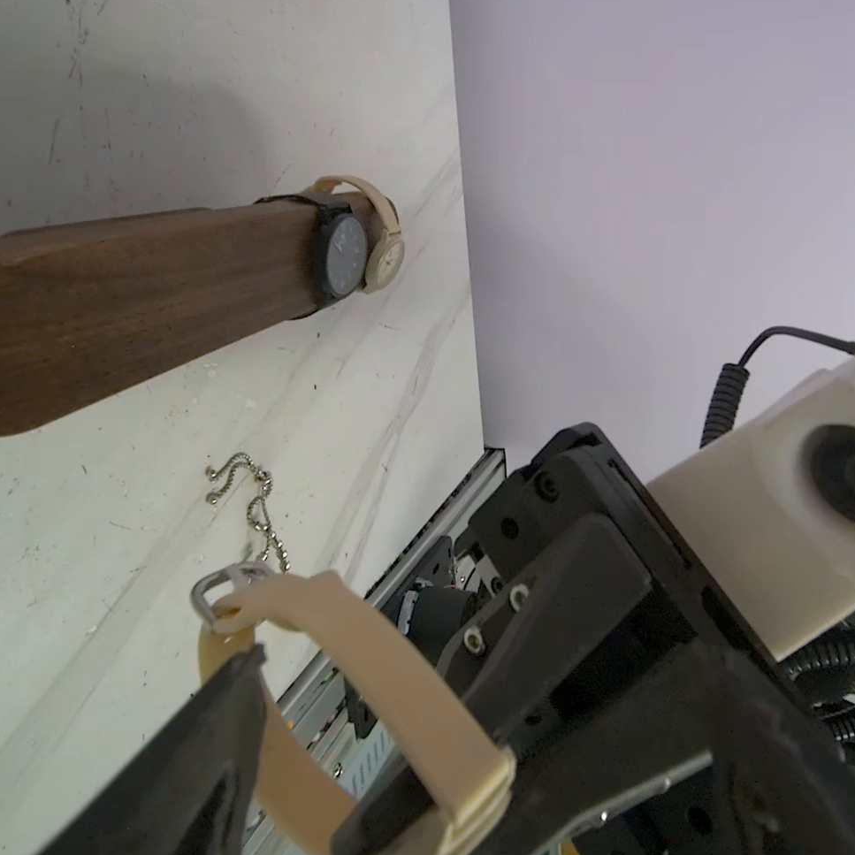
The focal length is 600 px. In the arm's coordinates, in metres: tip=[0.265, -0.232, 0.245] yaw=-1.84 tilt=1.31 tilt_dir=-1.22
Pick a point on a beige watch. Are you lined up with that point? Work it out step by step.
Beige watch: pixel (356, 651)
Spot straight below the gripper: (381, 669)
Gap right in the picture ≈ 0.003 m
Gap up in the picture ≈ 0.001 m
Picture right, in the arm's axes = (cos(yaw), sin(yaw)) = (cos(-1.84), sin(-1.84)) = (-0.266, -0.964)
Picture up, in the arm's axes = (-sin(yaw), cos(yaw)) = (0.964, -0.266)
Move = gap right × picture right + gap up × picture up = 0.003 × (-0.266, -0.964) + 0.001 × (0.964, -0.266) = (0.000, -0.003) m
Target = tip + move = (0.265, -0.232) + (0.000, -0.003) = (0.265, -0.235) m
Distance to move = √(0.000² + (-0.003)²) = 0.003 m
Lined up (within 0.02 m)? 0.003 < 0.02, so yes
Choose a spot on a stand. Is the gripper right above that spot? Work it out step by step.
Stand: pixel (101, 322)
Spot straight below the gripper: (381, 669)
Gap right in the picture ≈ 0.039 m, ignoring height (the point only appears left of the landing spot because of the viewpoint)
Gap up in the picture ≈ 0.069 m
Picture right, in the arm's axes = (cos(yaw), sin(yaw)) = (cos(-1.84), sin(-1.84)) = (-0.266, -0.964)
Picture up, in the arm's axes = (-sin(yaw), cos(yaw)) = (0.964, -0.266)
Move = gap right × picture right + gap up × picture up = 0.039 × (-0.266, -0.964) + 0.069 × (0.964, -0.266) = (0.056, -0.056) m
Target = tip + move = (0.265, -0.232) + (0.056, -0.056) = (0.321, -0.288) m
Distance to move = √(0.056² + (-0.056)²) = 0.079 m
Lined up (within 0.02 m)? 0.079 ≥ 0.02, so no
